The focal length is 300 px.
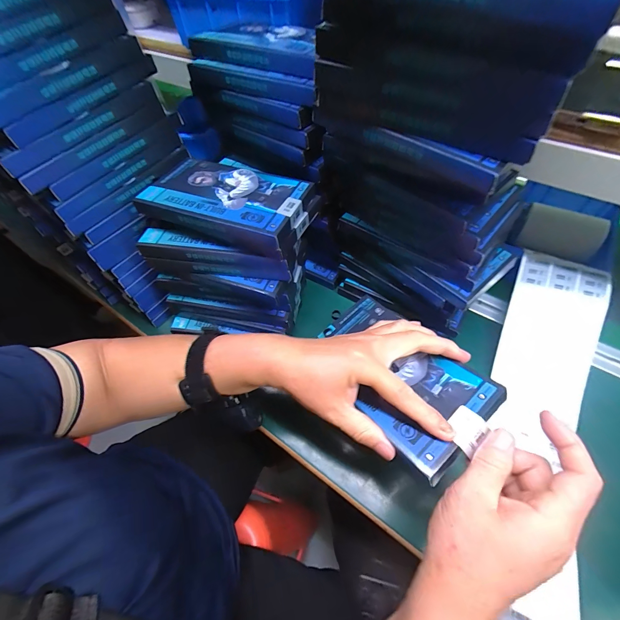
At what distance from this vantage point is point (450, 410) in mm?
240

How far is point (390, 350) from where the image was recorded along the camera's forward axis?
256 millimetres

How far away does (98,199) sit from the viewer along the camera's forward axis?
1.069 feet

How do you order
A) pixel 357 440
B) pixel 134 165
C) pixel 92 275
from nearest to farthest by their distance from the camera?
pixel 357 440, pixel 134 165, pixel 92 275

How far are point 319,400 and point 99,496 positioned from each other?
17.2cm

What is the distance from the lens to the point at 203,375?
0.941 ft

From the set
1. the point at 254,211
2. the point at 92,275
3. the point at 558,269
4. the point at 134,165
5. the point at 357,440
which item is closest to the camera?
the point at 357,440

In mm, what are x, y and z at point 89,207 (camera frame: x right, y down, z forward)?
(-234, -109, 322)

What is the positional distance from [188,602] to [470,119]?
1.456 ft

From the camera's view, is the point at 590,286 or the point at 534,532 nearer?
the point at 534,532

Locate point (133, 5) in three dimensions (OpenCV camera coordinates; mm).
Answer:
(-282, -486, 483)

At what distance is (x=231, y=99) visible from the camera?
34.5 cm

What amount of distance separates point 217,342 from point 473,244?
25.5 centimetres

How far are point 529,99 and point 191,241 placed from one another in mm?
299

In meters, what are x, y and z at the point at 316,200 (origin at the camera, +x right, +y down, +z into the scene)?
(0.007, -0.123, 0.340)

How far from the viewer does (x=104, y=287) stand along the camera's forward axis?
46.1 centimetres

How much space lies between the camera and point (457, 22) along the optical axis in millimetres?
169

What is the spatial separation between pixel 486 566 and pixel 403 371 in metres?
0.14

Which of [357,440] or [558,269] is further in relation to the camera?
[558,269]

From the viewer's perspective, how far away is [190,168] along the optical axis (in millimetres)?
346

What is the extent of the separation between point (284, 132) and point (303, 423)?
0.35 metres

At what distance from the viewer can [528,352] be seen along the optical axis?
1.219ft

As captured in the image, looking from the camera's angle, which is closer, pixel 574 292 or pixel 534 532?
pixel 534 532
